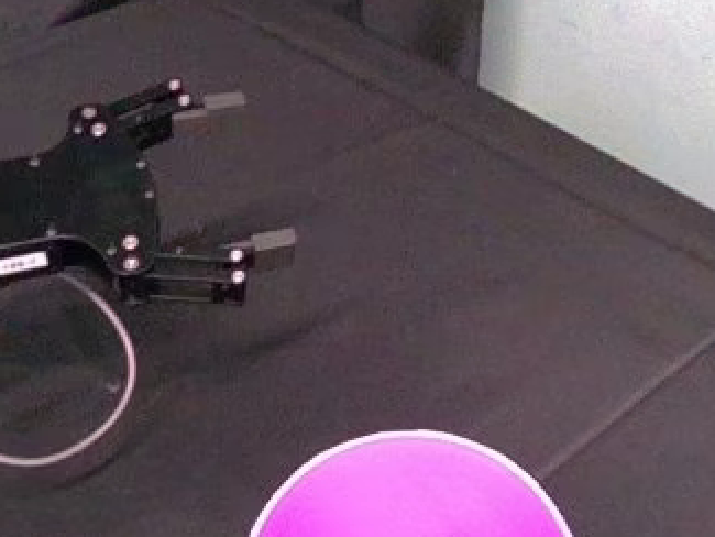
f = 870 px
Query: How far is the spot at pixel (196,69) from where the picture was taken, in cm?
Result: 71.0 cm
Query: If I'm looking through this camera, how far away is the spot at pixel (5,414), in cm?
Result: 43.4 cm
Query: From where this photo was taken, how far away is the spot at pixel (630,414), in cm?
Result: 42.1 cm
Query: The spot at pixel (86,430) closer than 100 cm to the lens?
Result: yes
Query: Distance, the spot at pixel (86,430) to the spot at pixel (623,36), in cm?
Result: 68.3 cm
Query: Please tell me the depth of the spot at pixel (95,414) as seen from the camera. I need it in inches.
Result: 17.0 in
